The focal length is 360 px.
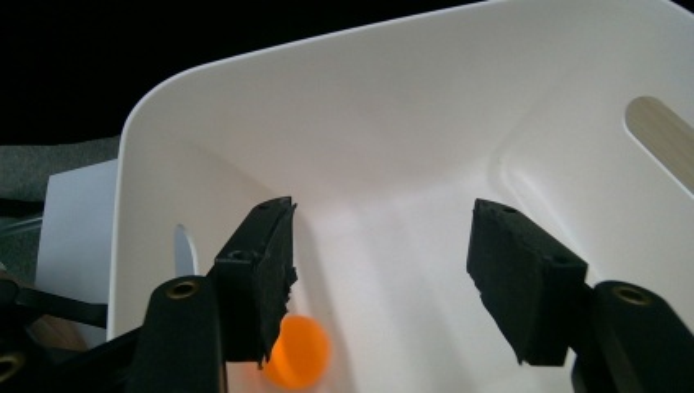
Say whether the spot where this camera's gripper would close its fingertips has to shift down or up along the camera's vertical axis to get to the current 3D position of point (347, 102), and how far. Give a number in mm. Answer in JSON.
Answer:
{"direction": "up", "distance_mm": 59}

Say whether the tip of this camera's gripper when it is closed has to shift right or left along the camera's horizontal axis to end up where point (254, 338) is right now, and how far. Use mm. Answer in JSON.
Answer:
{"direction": "left", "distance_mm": 28}

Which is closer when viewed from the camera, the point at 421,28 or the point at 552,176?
the point at 421,28

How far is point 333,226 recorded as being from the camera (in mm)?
274

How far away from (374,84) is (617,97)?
0.14m

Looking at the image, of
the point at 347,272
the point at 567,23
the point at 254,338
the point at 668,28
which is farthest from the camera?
the point at 347,272

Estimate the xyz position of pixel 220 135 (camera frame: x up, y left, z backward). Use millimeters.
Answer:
(32, 65, -184)

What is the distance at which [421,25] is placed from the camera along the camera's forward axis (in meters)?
0.17

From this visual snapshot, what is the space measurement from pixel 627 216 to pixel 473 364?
13.2 cm

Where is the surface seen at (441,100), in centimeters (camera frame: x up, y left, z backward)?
(6.0, -5.9, -22.2)

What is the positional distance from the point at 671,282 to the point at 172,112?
282mm

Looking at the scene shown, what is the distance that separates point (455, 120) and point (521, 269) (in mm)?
181

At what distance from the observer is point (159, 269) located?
130 millimetres

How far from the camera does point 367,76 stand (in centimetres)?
19.0

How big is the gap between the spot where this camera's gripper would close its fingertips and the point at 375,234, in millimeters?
160

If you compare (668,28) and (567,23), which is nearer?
(668,28)

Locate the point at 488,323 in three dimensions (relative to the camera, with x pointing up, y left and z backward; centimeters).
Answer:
(-8.4, -9.4, -23.4)

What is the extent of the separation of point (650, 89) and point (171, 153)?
9.73 inches

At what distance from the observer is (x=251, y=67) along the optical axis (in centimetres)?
16.3

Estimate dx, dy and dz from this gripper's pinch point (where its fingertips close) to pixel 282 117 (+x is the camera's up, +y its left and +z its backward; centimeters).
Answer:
(4.9, 4.4, -8.0)

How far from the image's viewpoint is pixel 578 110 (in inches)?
8.96

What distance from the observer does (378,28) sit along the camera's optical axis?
17.0cm

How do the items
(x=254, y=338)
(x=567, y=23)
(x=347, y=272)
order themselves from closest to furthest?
(x=254, y=338) → (x=567, y=23) → (x=347, y=272)

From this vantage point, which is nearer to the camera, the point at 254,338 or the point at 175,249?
the point at 254,338

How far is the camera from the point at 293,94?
184 millimetres

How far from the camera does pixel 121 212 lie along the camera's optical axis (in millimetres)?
117

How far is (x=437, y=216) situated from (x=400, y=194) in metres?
0.03
